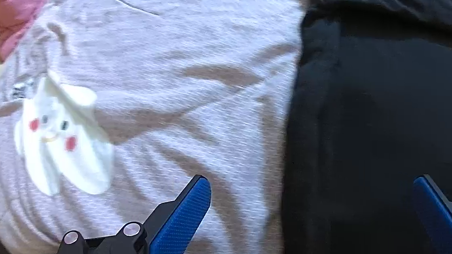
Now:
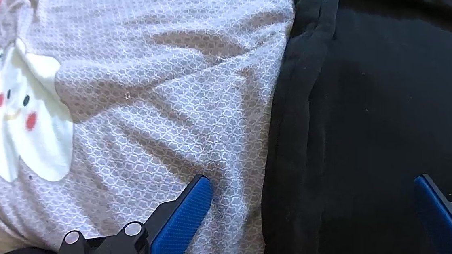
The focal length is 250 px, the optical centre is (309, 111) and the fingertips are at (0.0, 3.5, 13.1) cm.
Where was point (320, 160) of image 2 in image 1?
[328, 170]
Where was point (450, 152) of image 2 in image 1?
[448, 158]
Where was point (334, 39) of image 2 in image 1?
[337, 65]
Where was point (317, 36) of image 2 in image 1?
[321, 64]
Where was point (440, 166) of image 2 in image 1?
[440, 169]
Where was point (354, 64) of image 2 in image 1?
[356, 86]
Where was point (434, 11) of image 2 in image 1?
[430, 28]
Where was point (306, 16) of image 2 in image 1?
[312, 46]
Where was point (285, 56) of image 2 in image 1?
[295, 83]
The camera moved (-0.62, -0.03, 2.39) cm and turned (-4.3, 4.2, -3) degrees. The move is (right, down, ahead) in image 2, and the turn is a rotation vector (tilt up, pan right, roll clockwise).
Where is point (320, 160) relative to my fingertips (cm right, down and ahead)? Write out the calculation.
Match in image 1: (328, 170)
Lens distortion: small
Without the rotation = (328, 170) rotated by (4.3, -4.2, 3) degrees = (307, 151)
Parallax in x = 307 - 320 = -13 px
Pixels from centre = 307 - 309 = -2 px
Depth = (focal length · move right - pixels from centre · move ahead) / parallax = (250 · (-0.62) - (-2) · 2.39) / (-13) = (-155 - (-4.78)) / (-13) = -150.22 / (-13) = 11.6 cm
Right of the camera = (x - centre x) · depth / focal length = (320 - 309) · 11.6 / 250 = 0.5 cm
Down from the camera = (y - centre y) · depth / focal length = (160 - 111) · 11.6 / 250 = 2.3 cm
From the fingertips = (right, down, depth) - fingertips = (0.5, 2.3, 11.6) - (0.0, 3.5, 13.1) = (0.5, -1.2, -1.5) cm
Between the fingers? maybe
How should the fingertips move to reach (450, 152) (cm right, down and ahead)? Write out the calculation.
Match in image 1: (448, 158)
Lens distortion: large, but it has little effect on this depth
Without the rotation = (448, 158) rotated by (4.3, -4.2, 3) degrees = (421, 144)
Parallax in x = 421 - 450 = -29 px
Pixels from centre = 421 - 309 = 112 px
Depth = (focal length · move right - pixels from centre · move ahead) / parallax = (250 · (-0.62) - 112 · 2.39) / (-29) = (-155 - 267.68) / (-29) = -422.68 / (-29) = 14.6 cm
Right of the camera ≈ 9.4 cm
Down from the camera ≈ 2.8 cm
From the fingertips = (right, down, depth) - fingertips = (9.4, 2.8, 14.6) - (0.0, 3.5, 13.1) = (9.4, -0.7, 1.5) cm
Between the fingers? no
